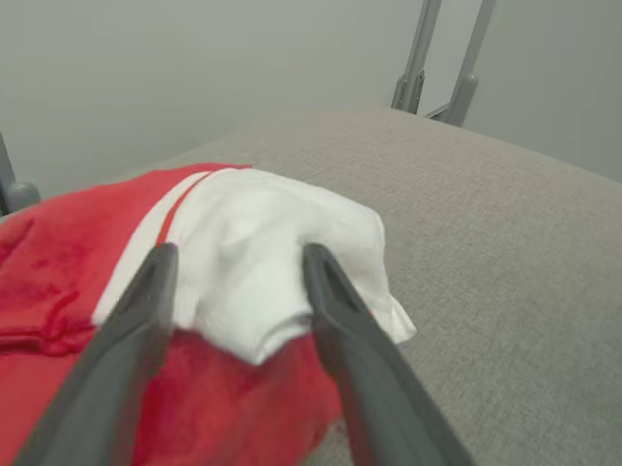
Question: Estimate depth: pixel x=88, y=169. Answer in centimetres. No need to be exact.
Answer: 58 cm.

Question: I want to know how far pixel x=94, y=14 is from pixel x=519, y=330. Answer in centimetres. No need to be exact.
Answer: 57 cm.

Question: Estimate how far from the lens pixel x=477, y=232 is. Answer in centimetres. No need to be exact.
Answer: 31 cm.

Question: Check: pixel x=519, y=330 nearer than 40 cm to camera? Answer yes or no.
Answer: Yes.

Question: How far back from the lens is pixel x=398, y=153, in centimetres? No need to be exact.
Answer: 40 cm.

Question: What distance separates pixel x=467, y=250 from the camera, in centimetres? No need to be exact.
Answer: 29 cm.

